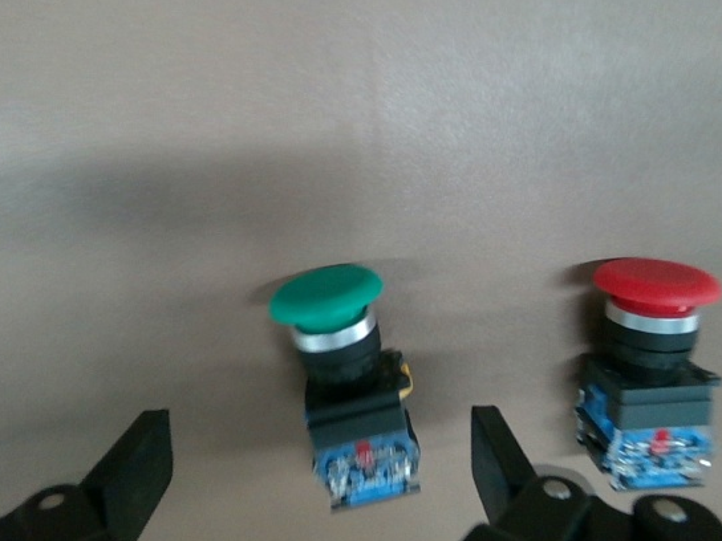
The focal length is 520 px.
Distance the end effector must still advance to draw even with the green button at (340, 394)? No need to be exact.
Still 0.01 m.

